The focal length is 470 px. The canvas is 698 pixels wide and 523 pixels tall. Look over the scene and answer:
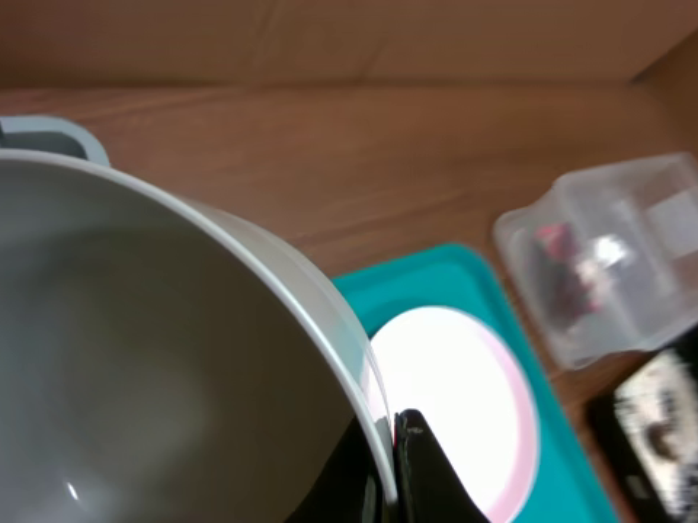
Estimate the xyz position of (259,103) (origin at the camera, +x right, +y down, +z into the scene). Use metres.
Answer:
(-0.084, -0.150, 0.457)

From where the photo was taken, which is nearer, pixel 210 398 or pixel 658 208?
pixel 210 398

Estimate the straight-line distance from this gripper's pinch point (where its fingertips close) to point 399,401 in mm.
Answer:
303

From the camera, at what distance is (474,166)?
0.56m

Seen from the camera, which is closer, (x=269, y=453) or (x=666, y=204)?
(x=269, y=453)

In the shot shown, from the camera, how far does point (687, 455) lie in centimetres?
51.1

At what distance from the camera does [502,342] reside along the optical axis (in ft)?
1.42

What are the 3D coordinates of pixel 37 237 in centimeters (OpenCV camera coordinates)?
(-6.7, -0.5, 10.7)

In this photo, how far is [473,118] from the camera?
596 mm

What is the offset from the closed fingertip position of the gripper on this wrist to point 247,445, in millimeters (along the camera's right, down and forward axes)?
(-34, 15, 33)

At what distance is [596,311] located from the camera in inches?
16.97

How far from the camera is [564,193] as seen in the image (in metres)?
0.43

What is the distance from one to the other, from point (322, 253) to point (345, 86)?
20.8cm

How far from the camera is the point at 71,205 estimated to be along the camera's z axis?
0.10m

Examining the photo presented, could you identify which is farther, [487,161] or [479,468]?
[487,161]

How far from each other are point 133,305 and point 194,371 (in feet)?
0.08

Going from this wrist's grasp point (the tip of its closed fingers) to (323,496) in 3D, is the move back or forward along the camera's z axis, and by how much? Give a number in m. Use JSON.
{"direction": "back", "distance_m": 0.034}

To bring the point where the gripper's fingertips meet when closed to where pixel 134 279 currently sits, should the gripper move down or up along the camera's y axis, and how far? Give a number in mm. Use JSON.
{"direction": "up", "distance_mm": 29}

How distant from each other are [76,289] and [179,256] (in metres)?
0.03

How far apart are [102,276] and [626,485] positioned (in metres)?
0.52

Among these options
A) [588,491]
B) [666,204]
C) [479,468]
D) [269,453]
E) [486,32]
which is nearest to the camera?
[269,453]

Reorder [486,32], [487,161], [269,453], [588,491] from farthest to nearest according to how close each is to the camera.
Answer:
[487,161] → [486,32] → [588,491] → [269,453]

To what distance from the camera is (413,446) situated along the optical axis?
0.07 m

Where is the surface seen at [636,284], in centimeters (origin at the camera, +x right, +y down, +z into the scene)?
(38.4, 3.0, 59.8)

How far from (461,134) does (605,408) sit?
0.35 m

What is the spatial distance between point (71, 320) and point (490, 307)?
41.0 centimetres

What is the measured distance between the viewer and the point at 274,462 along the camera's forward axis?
0.410ft
